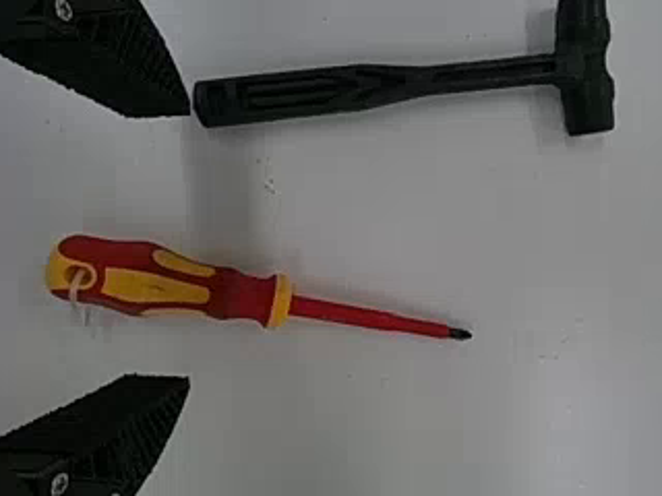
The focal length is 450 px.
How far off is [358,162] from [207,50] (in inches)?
3.43

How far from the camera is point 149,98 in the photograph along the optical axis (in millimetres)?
164

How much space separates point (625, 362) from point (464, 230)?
133 mm

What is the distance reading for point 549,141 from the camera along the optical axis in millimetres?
236

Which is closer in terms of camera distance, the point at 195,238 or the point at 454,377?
the point at 195,238

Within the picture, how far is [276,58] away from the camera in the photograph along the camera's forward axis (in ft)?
0.702

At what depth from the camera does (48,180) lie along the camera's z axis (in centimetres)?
20.8

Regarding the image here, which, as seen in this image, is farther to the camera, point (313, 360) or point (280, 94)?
point (313, 360)

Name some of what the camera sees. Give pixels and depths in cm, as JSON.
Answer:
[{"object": "screwdriver", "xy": [247, 298], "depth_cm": 20.3}, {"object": "black hammer", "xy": [383, 85], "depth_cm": 20.5}]

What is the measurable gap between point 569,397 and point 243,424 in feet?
0.612

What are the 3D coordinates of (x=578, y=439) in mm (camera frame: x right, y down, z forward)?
(148, 115, 259)

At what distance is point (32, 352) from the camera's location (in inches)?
8.47

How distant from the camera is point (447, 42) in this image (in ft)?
0.732

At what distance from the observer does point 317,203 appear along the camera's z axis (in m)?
0.224

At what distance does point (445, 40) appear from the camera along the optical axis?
22.3cm

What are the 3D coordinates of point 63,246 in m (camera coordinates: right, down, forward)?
(-0.108, 0.000, 0.186)

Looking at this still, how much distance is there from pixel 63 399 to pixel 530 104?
277mm
